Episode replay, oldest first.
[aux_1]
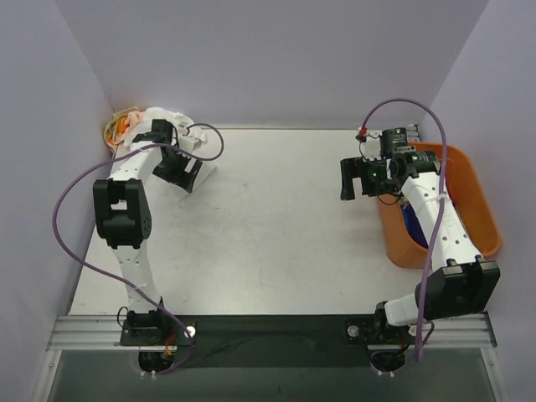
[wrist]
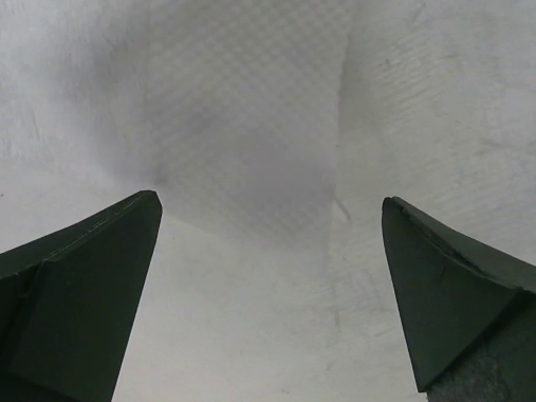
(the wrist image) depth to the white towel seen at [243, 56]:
7 in.
